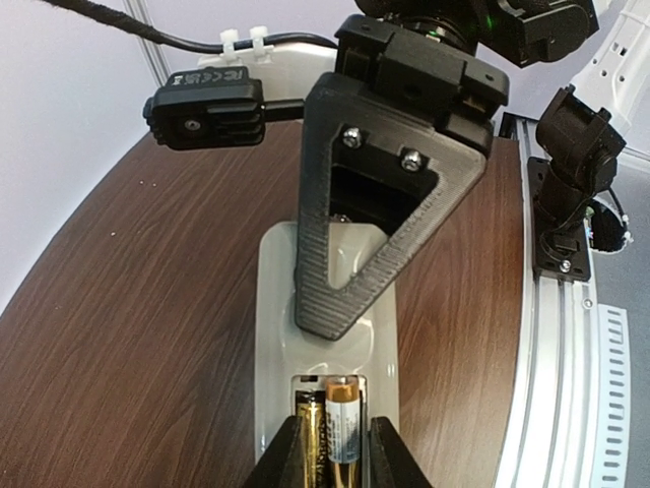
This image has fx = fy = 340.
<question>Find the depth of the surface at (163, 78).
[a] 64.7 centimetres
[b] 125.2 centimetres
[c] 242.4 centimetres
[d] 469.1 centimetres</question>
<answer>a</answer>
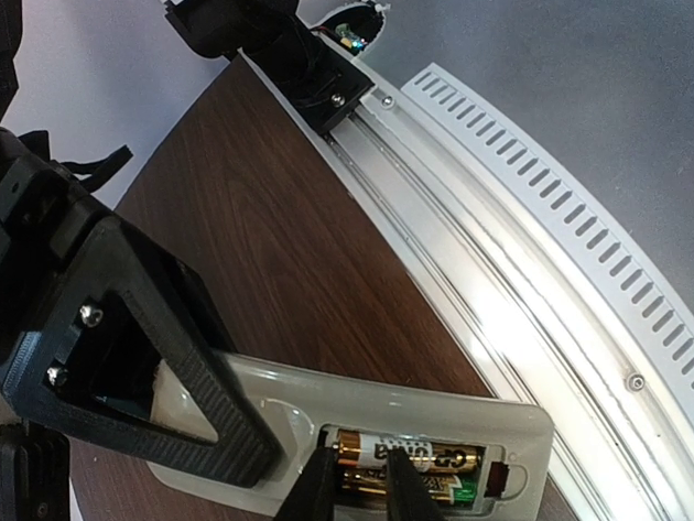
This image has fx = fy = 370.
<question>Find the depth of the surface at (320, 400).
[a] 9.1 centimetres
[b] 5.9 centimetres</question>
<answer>a</answer>
